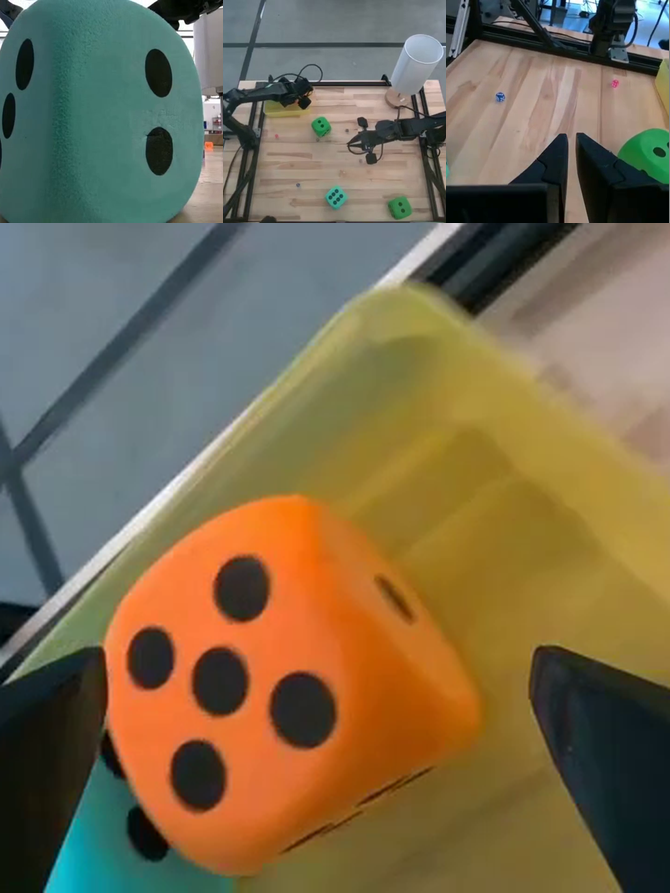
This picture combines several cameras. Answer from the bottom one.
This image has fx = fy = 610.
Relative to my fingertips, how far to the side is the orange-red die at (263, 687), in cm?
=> left by 1.1
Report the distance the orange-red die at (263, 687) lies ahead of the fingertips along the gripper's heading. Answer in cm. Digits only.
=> 2.3
